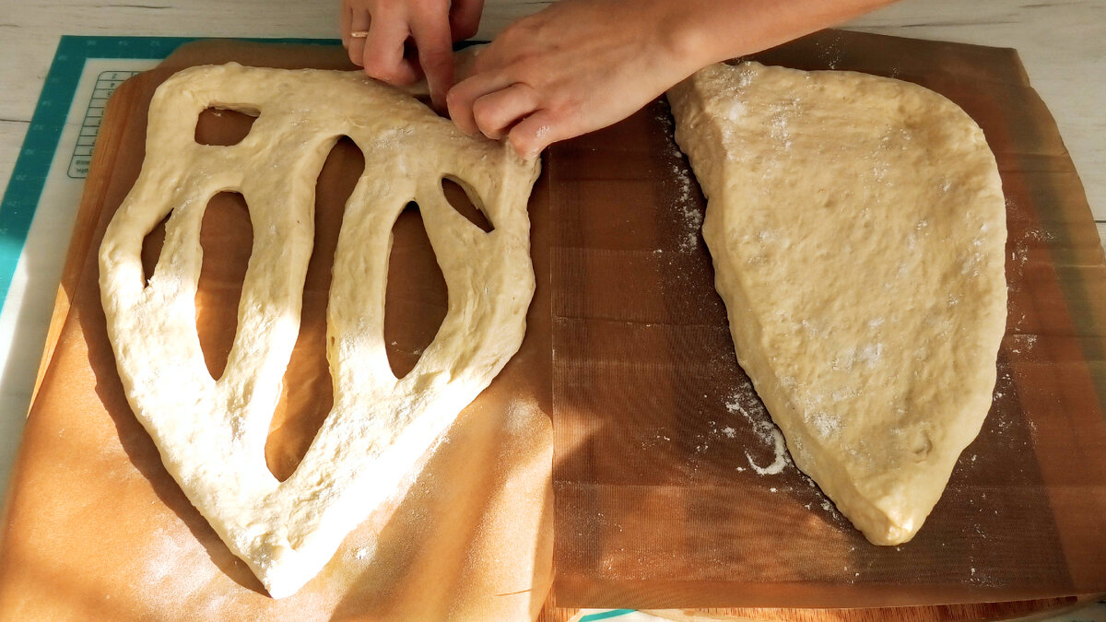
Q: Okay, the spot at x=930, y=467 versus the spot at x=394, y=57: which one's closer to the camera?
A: The spot at x=930, y=467.
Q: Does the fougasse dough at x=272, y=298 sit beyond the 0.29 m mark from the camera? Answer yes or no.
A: Yes.
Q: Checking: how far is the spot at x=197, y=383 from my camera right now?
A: Roughly 0.581 m.
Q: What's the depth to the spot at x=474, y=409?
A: Roughly 0.596 m.
